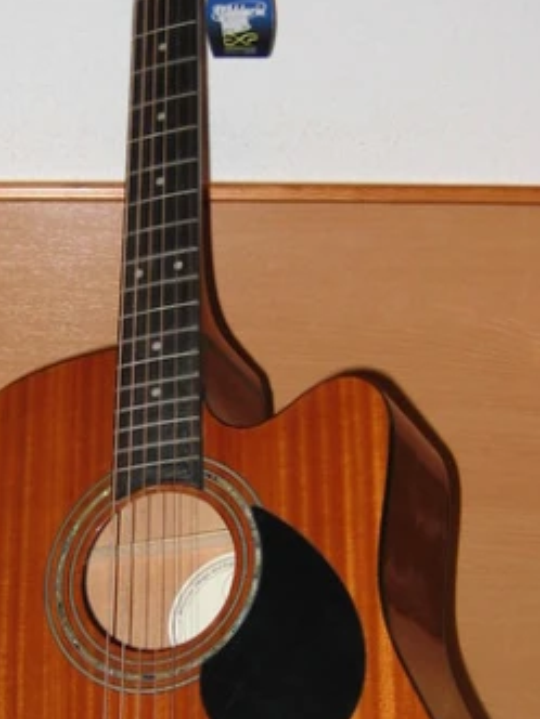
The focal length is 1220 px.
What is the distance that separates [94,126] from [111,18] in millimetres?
113

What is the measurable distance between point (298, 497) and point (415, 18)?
0.68 meters

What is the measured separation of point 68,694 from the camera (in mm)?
868

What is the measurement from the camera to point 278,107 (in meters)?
1.35

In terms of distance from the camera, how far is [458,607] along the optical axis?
1.39 metres

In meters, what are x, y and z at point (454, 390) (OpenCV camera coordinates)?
(0.20, 0.04, 1.37)

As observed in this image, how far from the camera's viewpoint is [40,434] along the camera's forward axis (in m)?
0.97

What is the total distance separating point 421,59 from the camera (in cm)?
136

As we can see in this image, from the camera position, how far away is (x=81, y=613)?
903 mm

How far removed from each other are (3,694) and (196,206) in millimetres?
420

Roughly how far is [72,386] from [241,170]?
448 mm

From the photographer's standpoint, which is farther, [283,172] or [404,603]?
[283,172]

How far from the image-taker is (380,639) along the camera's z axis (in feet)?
2.66

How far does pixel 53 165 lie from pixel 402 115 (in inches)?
14.9

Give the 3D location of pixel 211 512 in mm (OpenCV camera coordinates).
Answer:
(-44, 115, 909)

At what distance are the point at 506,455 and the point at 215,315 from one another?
1.61 feet

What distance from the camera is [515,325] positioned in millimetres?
1366

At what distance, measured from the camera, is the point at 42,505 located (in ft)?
3.11

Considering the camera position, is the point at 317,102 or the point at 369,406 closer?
the point at 369,406

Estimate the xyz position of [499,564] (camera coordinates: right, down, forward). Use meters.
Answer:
(0.26, 0.23, 1.39)
